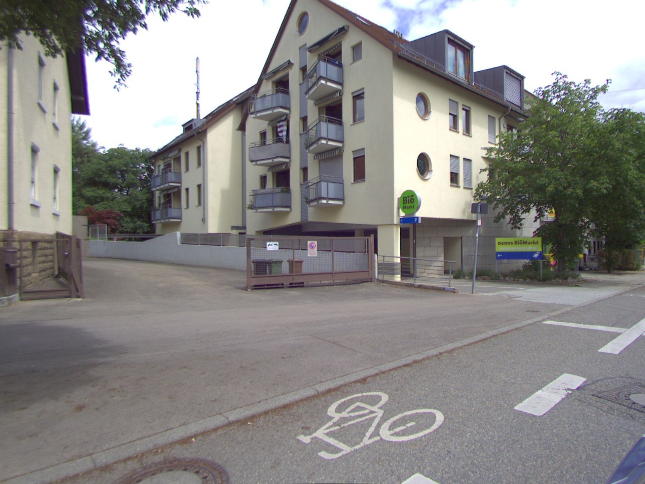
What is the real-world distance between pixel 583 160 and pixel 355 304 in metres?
13.9

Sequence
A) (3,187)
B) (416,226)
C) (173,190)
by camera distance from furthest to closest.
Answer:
(173,190) > (416,226) > (3,187)

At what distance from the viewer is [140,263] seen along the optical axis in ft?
66.2

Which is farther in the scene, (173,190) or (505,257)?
(173,190)

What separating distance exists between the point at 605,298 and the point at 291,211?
15.8m

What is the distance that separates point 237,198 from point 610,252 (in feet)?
86.3

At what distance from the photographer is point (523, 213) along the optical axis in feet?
76.1

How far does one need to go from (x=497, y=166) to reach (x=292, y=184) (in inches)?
439

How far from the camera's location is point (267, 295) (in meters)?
11.7

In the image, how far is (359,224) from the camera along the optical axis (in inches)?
900

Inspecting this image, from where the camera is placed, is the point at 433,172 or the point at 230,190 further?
the point at 230,190

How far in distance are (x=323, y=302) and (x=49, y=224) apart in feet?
33.4

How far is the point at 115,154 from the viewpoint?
36169 millimetres

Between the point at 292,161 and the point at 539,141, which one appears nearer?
the point at 539,141

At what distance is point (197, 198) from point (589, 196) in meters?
24.7

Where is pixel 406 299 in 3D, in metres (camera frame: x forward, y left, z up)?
(10.96, -2.32, -1.53)

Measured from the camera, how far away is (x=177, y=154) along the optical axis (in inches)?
1297

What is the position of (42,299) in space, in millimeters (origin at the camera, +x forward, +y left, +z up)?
(10320, 7034, -1392)

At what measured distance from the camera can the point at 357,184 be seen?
748 inches

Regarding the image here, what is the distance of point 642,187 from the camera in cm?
1538

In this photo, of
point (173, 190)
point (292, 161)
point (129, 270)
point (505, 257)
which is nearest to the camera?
point (129, 270)

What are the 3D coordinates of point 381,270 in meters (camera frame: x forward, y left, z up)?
(17.93, -2.67, -1.21)

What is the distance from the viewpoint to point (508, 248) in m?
18.8
